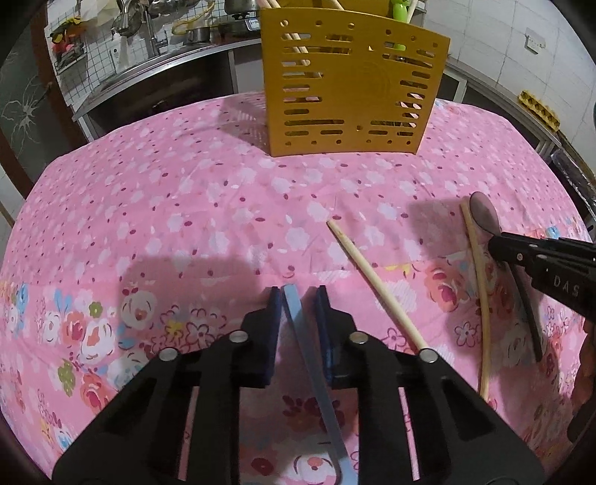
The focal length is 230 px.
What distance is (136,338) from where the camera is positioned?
0.352 ft

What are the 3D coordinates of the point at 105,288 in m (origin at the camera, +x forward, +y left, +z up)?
(0.123, 0.142, -0.037)

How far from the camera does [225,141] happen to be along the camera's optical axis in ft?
0.687

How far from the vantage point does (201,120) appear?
240 millimetres

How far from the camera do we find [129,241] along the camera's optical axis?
0.146 metres

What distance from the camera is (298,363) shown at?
107 millimetres

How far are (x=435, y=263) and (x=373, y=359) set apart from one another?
4.05 inches

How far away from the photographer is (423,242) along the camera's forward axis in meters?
0.147

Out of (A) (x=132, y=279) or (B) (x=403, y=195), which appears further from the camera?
(B) (x=403, y=195)

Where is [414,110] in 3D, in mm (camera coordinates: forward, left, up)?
(167, -107, 116)

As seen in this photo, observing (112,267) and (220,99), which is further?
(220,99)

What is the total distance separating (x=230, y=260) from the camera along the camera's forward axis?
140 millimetres

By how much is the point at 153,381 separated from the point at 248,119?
25.7cm

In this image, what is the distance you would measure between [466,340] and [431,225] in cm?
8.9

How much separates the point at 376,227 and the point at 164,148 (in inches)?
8.99

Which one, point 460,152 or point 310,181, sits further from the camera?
point 460,152

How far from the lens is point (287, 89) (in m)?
0.147
